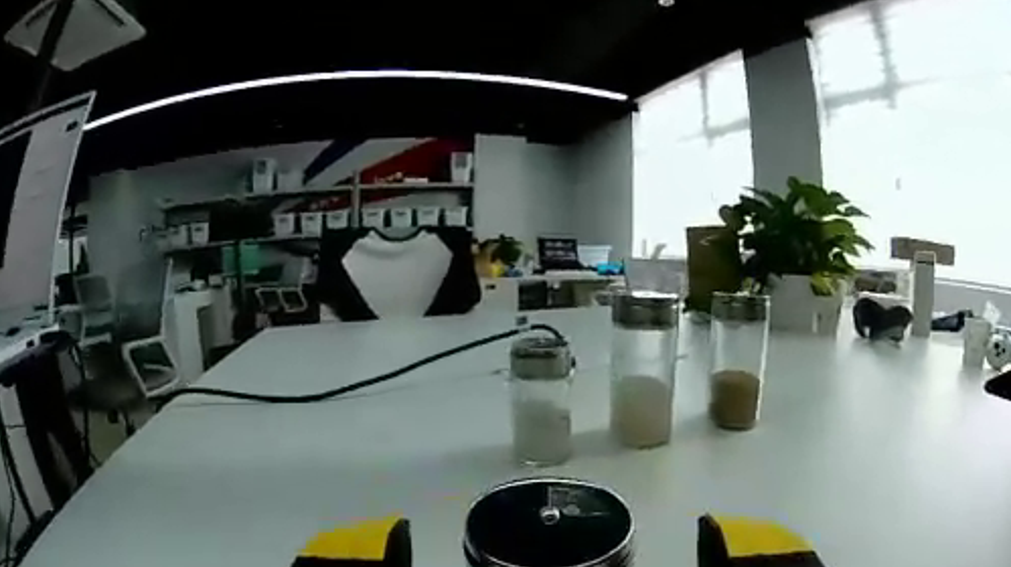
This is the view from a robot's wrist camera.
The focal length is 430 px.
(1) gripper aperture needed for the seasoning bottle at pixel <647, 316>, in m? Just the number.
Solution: 0.049
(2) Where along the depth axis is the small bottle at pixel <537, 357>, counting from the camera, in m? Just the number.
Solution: 0.292
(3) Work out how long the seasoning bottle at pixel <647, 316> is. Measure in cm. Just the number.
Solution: 12.3
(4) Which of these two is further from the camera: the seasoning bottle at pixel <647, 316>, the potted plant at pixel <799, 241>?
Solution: potted plant
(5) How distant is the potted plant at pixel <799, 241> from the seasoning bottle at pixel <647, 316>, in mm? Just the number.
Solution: 731
